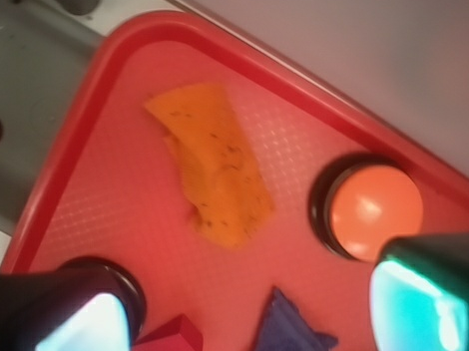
(1) To grasp the rag, what opening width is needed?
A) 0.028 m
B) 0.053 m
Solution: B
(2) What's farther from the viewpoint: the rag or the orange button?
A) the orange button
B) the rag
Solution: A
(3) how long the rag in real life
A) 0.107 m
B) 0.074 m
Solution: A
